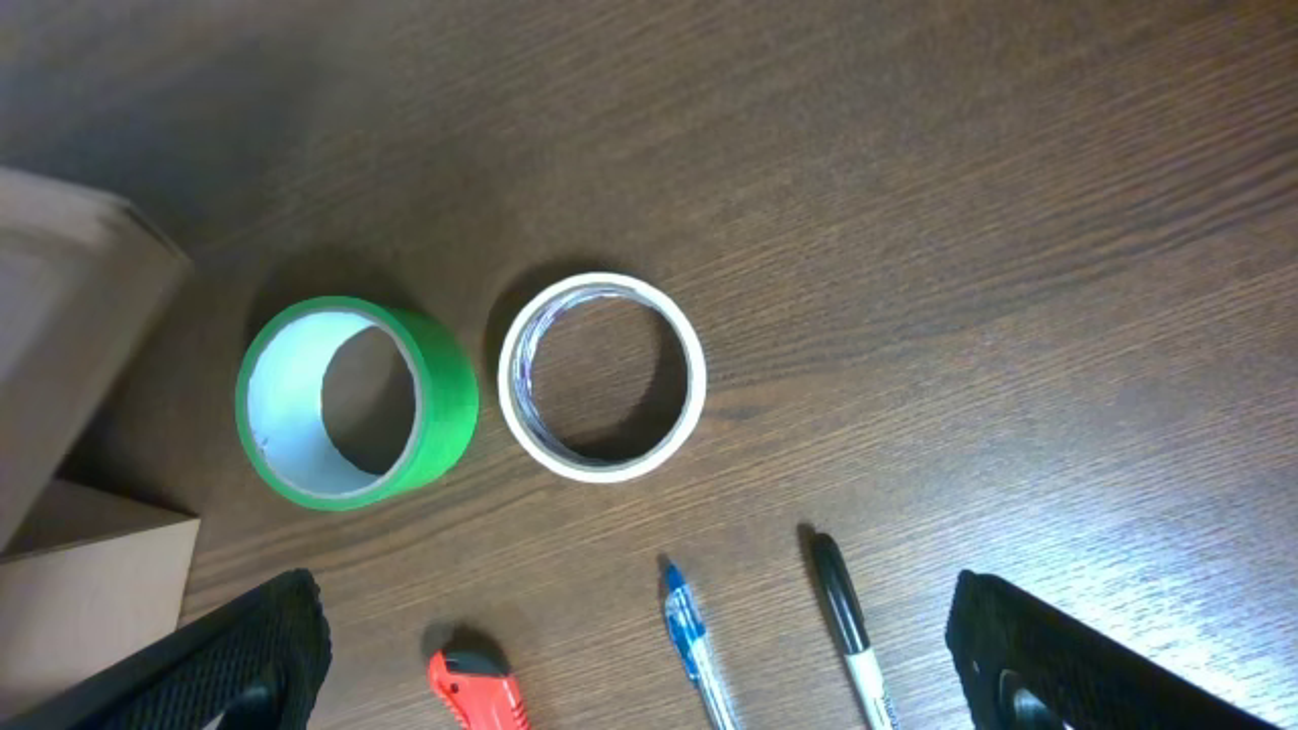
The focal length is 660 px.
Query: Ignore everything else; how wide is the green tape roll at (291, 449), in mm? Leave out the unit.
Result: 99
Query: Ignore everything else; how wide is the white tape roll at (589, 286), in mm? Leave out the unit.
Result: 91
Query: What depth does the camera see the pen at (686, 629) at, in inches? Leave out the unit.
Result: 11.6
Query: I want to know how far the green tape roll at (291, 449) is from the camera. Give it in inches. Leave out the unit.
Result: 11.6
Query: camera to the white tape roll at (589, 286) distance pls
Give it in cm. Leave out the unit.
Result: 28.9
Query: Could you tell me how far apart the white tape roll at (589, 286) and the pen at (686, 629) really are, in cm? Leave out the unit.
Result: 15.9
